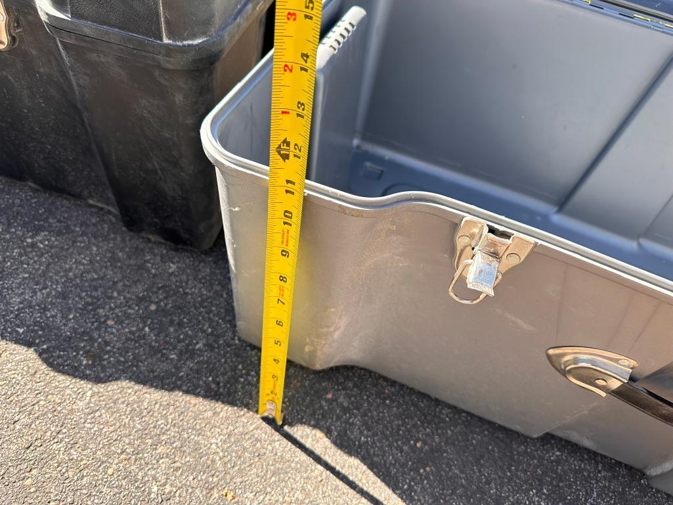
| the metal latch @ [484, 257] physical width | 7 cm |
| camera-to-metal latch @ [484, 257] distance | 58 cm |
